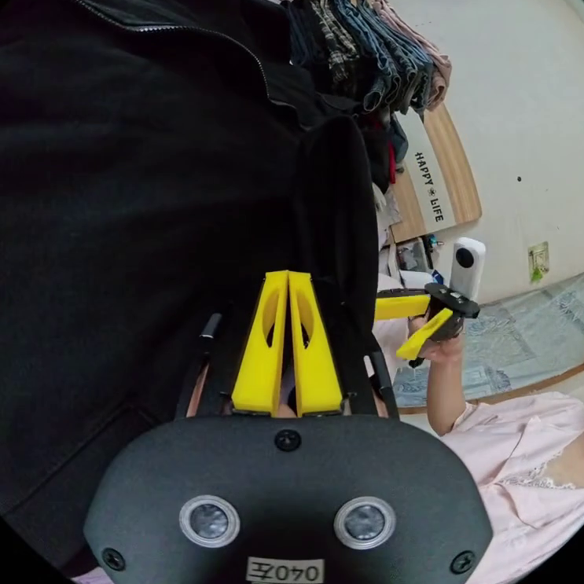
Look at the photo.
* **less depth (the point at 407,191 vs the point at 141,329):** the point at 141,329
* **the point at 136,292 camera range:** 8.9 centimetres
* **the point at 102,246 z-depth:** 7.6 centimetres
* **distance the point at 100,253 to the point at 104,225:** 1.3 centimetres
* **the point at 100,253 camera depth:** 7.5 centimetres
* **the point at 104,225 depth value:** 7.6 centimetres
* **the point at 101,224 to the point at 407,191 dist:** 141.9 centimetres
